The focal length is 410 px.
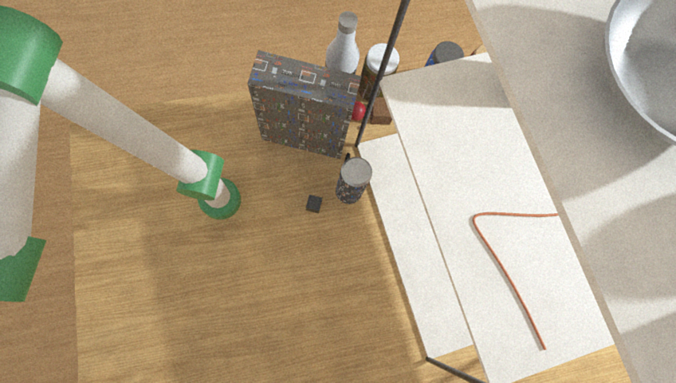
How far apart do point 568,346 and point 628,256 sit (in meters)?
0.292

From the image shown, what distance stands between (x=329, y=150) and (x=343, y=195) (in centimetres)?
10.0

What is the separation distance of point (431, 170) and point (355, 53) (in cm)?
28.1

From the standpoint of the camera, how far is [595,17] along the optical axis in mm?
323

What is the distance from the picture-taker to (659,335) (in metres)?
0.263

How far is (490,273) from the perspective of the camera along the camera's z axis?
52.4 cm

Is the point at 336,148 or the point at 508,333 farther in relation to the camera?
the point at 336,148

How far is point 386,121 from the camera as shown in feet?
2.758

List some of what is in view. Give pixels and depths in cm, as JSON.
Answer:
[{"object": "box", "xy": [302, 103], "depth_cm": 63.1}, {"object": "cube", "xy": [380, 112], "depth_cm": 81.7}, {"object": "ball", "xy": [358, 111], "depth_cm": 81.7}, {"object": "can", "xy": [353, 179], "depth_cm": 67.9}]

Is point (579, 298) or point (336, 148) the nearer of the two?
point (579, 298)

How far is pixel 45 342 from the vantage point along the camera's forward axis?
134.2 cm

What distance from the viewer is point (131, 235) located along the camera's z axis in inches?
29.81

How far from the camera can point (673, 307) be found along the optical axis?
268mm

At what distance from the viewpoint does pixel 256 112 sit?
0.705 metres

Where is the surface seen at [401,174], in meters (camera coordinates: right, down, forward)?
(0.127, -0.034, 0.821)

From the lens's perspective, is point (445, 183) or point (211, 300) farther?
point (211, 300)

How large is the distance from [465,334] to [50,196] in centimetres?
146.7

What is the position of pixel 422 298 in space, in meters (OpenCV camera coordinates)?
(0.158, 0.198, 0.762)
